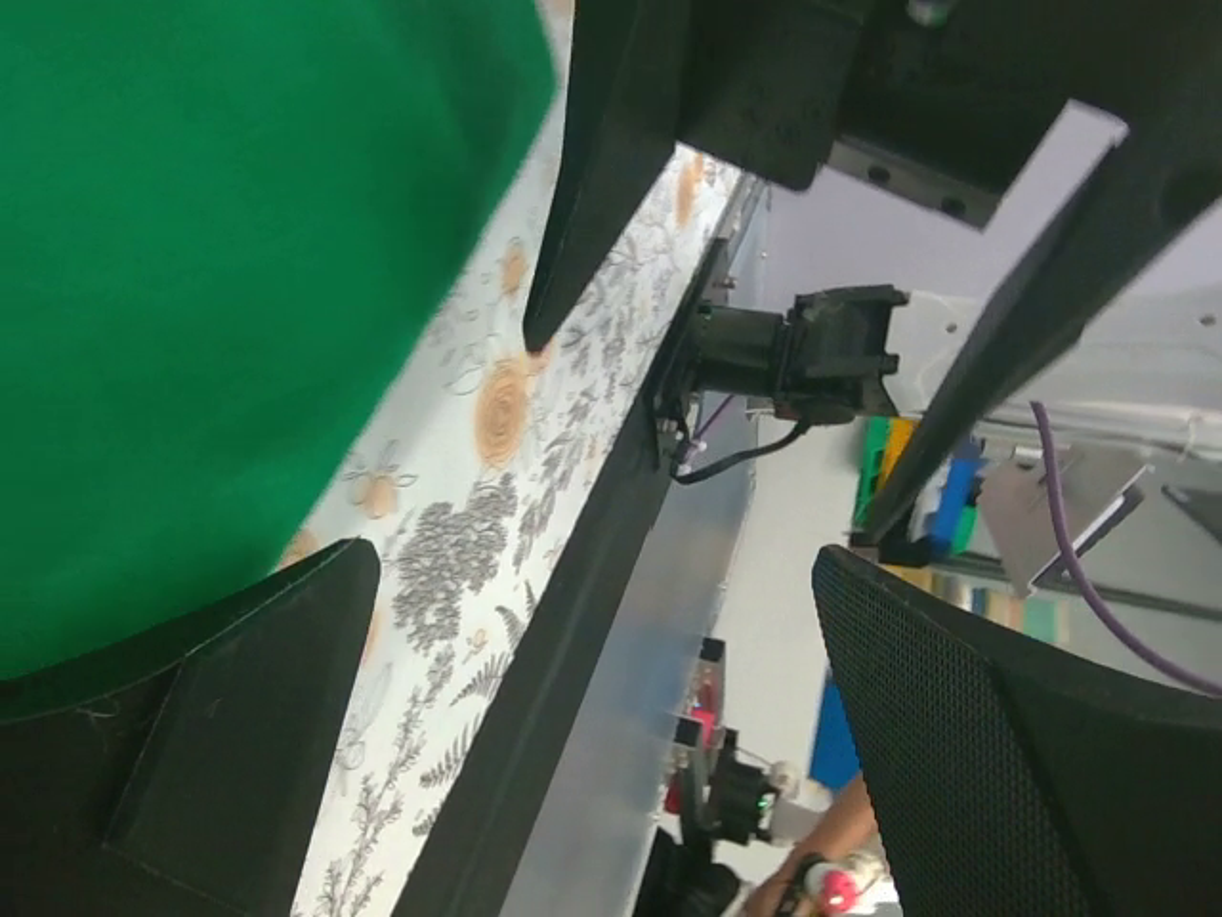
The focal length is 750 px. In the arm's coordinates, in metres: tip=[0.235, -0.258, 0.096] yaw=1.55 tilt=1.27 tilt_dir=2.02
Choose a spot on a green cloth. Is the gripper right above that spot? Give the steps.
Green cloth: at (252, 190)
Spot straight below the gripper: (306, 501)
Error right in the picture ≈ -0.010 m
Error up in the picture ≈ 0.068 m
Picture right, in the arm's axes = (cos(yaw), sin(yaw)) = (cos(1.55), sin(1.55)) = (0.021, 1.000)
Picture up, in the arm's axes = (-sin(yaw), cos(yaw)) = (-1.000, 0.021)
Move = error right × picture right + error up × picture up = -0.010 × (0.021, 1.000) + 0.068 × (-1.000, 0.021) = (-0.068, -0.009) m
New position = tip + move = (0.235, -0.258) + (-0.068, -0.009) = (0.167, -0.267) m
Distance to move = √((-0.068)² + (-0.009)²) = 0.069 m
Lined up (within 0.02 m)? 0.069 ≥ 0.02, so no
